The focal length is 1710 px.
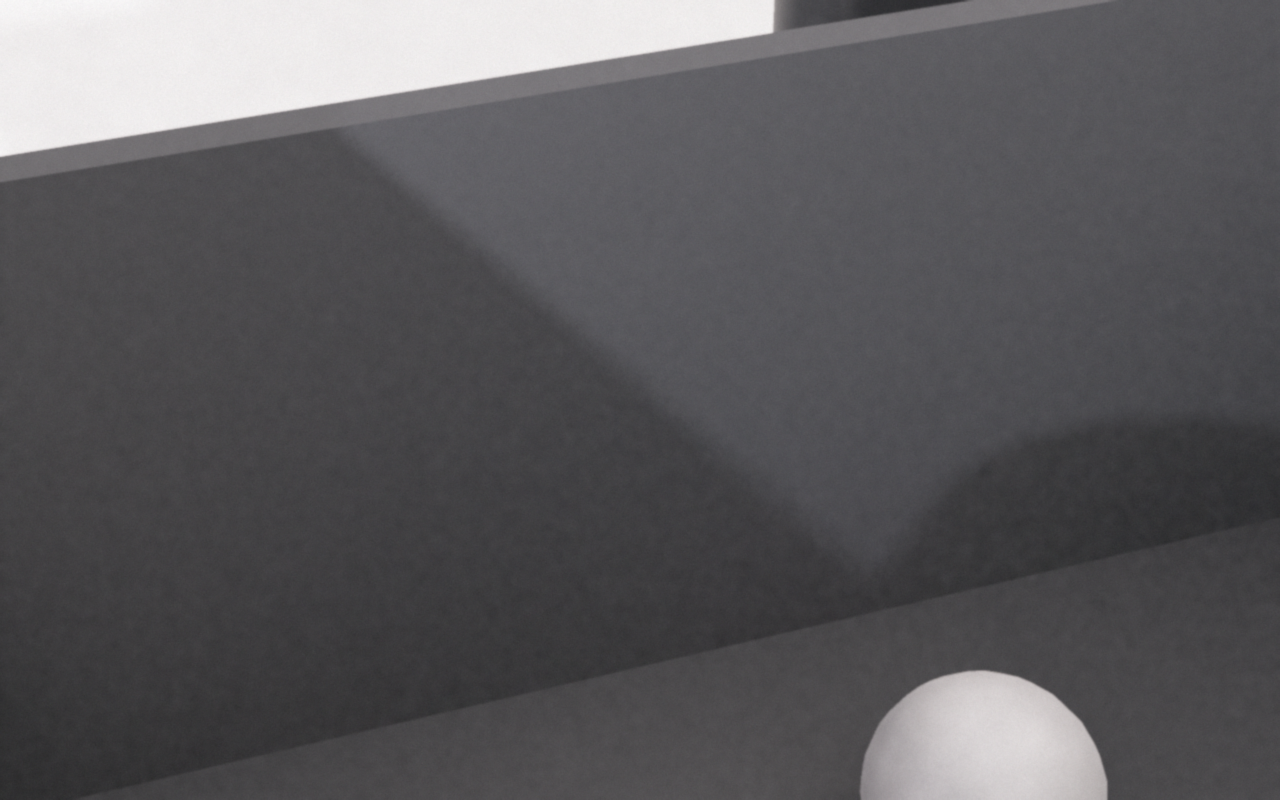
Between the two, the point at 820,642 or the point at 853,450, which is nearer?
the point at 853,450

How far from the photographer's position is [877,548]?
0.54 metres

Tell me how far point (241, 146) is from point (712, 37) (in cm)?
61.2

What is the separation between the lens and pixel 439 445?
460 millimetres

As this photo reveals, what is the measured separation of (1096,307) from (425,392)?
0.647ft

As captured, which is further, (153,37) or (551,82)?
(153,37)

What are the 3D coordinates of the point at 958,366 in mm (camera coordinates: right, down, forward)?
(93, -10, 497)

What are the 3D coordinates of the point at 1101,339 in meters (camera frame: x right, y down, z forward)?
(0.137, -0.018, 0.506)

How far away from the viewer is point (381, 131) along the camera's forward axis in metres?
0.39

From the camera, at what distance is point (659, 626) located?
1.758ft

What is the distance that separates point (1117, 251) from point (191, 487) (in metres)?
0.26

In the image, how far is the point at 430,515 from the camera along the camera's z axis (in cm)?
47.6

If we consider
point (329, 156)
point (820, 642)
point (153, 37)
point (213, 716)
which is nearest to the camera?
point (329, 156)

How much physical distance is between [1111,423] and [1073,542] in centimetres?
5.3

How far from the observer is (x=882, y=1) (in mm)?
489

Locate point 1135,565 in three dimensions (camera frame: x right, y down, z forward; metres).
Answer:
(0.167, 0.056, 0.576)

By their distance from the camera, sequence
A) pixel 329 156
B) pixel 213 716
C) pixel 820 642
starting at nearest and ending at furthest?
pixel 329 156 < pixel 213 716 < pixel 820 642

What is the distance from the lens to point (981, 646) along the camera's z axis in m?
0.55

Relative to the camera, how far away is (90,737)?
49.6 centimetres

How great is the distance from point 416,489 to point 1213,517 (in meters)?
0.28

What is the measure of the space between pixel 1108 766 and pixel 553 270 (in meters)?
0.23

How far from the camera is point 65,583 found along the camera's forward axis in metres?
0.45
